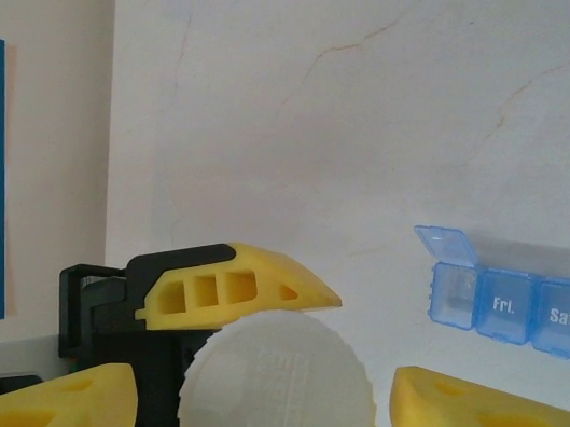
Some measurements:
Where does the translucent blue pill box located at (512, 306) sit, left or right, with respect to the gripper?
Right

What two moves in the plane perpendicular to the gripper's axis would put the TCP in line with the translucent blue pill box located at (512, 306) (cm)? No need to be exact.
Right by 14 centimetres, then down by 7 centimetres

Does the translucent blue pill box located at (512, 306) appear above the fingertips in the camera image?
Yes

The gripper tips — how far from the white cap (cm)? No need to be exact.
~1 centimetre

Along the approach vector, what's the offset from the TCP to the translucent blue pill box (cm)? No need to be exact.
~12 centimetres

